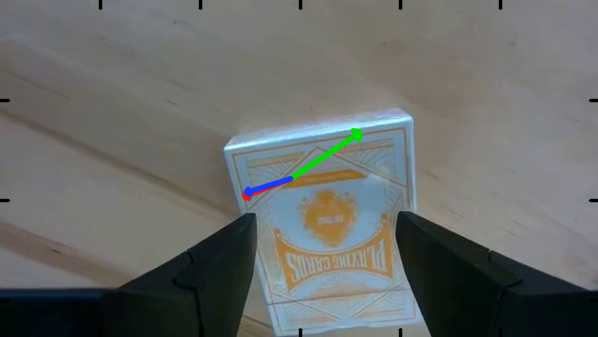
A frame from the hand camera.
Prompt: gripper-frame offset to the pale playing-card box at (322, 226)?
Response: 0.2 cm left / 0.4 cm down / 0.5 cm forward

